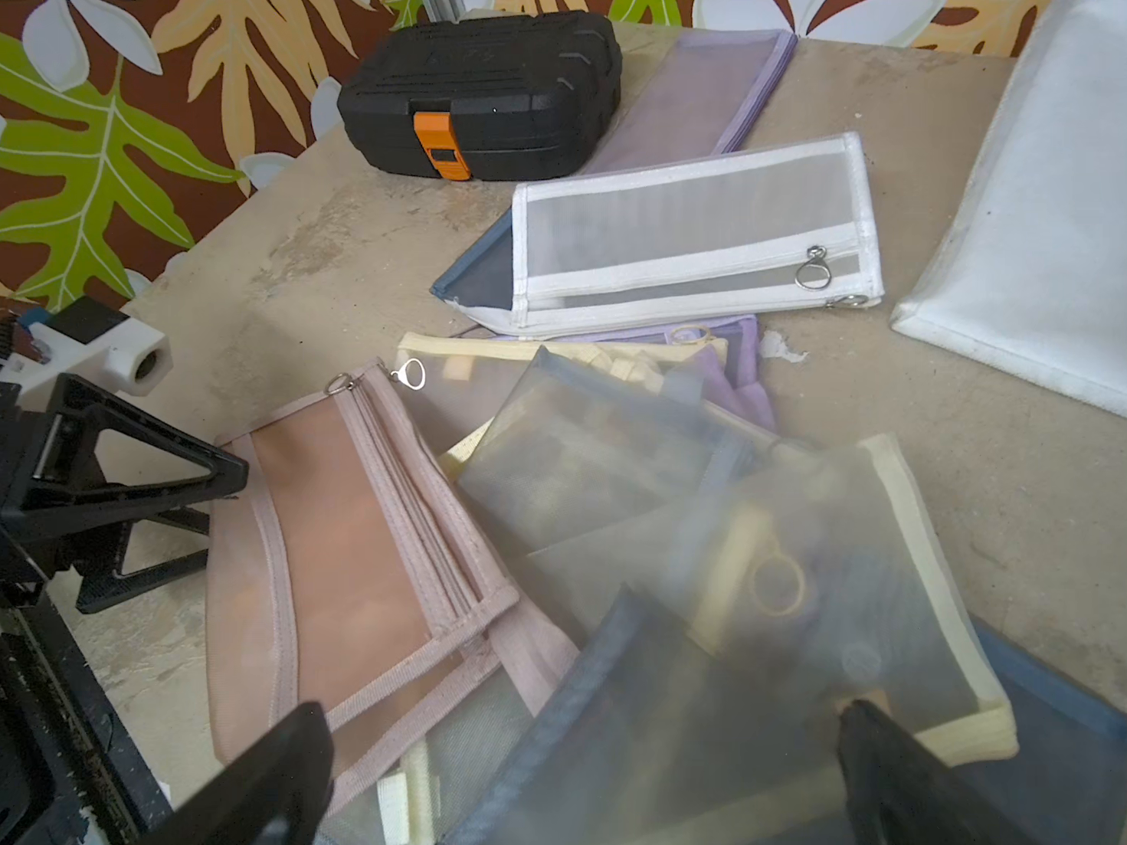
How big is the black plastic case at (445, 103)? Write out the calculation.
Physical span ~ 24.9 cm
Endpoints: (340, 111), (619, 90)
Span in pixels = sqrt((619 - 340)**2 + (111 - 90)**2) = 280 px
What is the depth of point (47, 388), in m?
0.242
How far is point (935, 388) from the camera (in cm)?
28.1
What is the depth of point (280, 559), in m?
0.250
